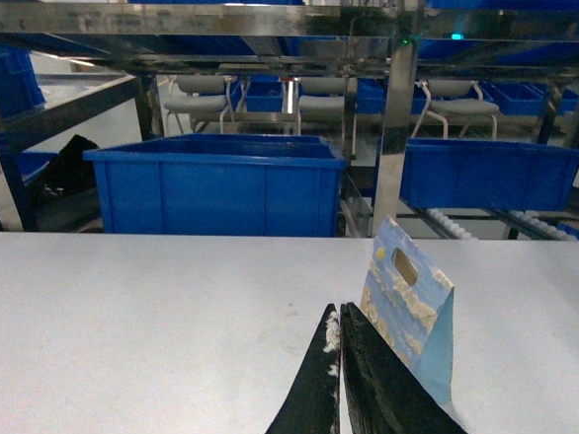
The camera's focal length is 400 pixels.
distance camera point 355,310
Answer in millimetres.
101 millimeters.
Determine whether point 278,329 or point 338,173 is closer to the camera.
Point 278,329.
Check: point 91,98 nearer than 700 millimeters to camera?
No.
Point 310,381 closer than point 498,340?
Yes.
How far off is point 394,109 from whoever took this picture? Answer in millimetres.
588 millimeters.
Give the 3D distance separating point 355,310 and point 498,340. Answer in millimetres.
445 millimeters.
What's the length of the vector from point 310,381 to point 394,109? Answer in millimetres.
571 millimeters.
